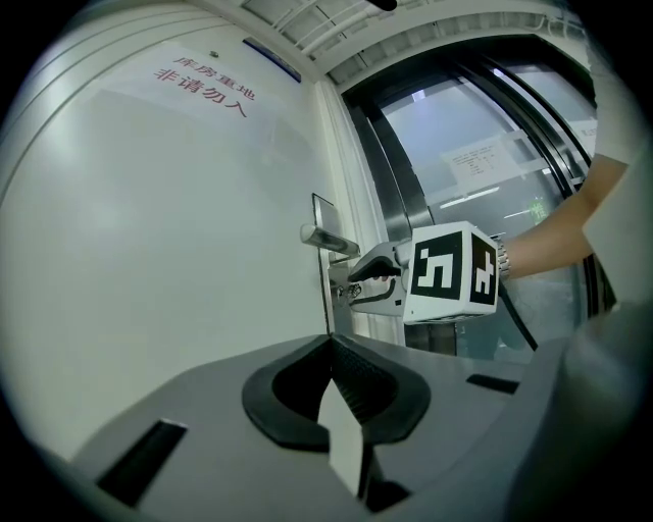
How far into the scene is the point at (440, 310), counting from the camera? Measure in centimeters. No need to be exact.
It's roughly 10 centimeters from the lens.
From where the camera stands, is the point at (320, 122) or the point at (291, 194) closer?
The point at (291, 194), by the look of it.
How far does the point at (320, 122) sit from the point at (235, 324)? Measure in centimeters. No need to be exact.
Estimated: 61 centimeters.
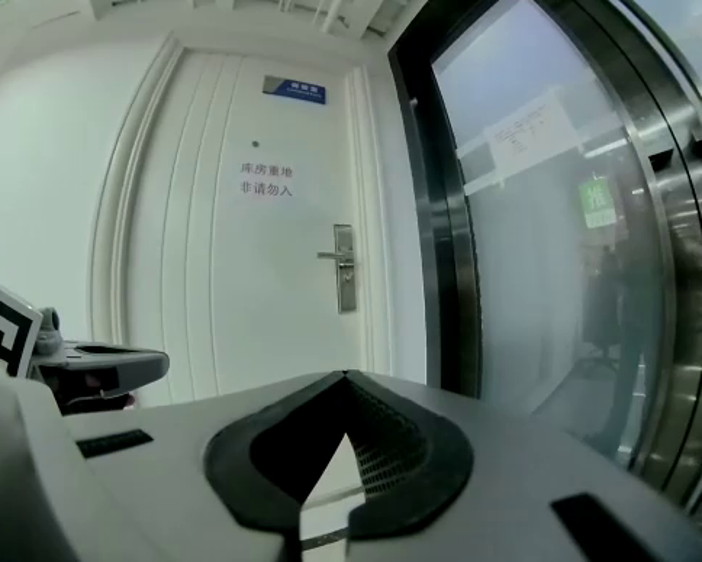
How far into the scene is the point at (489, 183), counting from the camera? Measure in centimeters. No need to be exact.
It's roughly 73 centimeters from the lens.
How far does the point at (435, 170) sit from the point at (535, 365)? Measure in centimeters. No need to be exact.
Estimated: 90 centimeters.
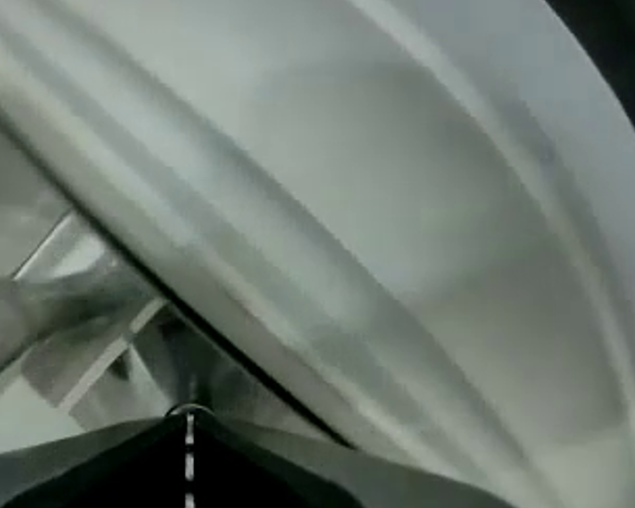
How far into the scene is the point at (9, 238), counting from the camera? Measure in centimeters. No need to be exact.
It's roughly 9 centimeters from the lens.
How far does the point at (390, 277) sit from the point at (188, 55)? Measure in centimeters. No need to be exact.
Estimated: 10 centimeters.
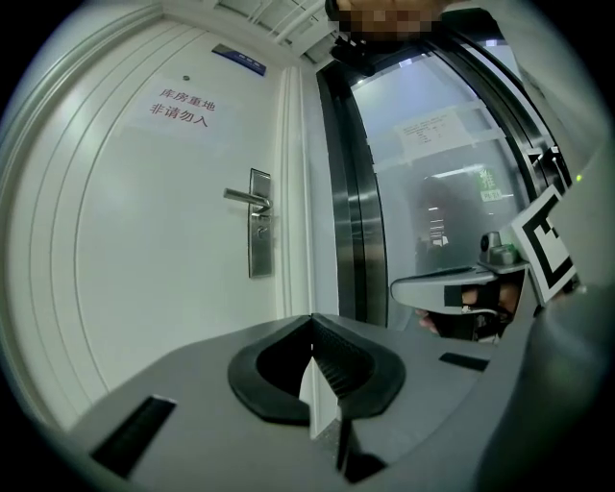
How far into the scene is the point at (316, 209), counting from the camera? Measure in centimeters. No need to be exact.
It's roughly 55 centimeters from the lens.
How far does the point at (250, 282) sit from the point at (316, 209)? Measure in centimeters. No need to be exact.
Estimated: 35 centimeters.
